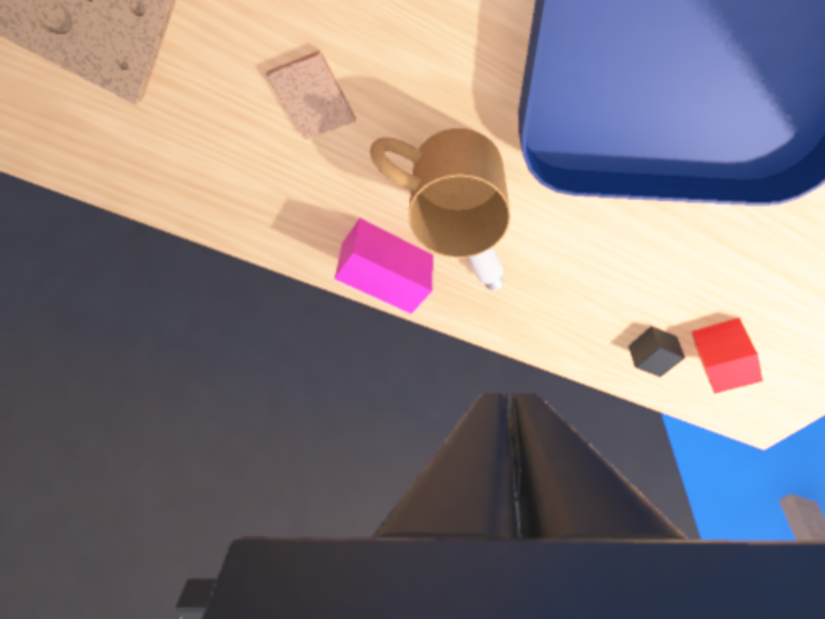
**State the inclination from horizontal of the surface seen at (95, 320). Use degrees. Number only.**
90

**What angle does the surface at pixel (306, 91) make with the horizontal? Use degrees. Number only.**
0

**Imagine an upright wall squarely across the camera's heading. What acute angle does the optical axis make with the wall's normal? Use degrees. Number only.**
44

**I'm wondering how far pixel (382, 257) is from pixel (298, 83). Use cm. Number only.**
14.1

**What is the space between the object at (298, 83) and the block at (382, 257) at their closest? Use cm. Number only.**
8.0

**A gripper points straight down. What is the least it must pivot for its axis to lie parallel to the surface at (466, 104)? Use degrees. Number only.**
90

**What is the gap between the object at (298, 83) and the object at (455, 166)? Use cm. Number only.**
2.4

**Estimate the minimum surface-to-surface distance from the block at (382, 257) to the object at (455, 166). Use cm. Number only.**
4.7

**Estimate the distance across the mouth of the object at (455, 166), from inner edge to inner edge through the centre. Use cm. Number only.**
6.8

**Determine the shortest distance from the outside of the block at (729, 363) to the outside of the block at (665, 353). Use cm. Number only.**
1.4

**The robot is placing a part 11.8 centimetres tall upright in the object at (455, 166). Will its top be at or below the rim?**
Nope

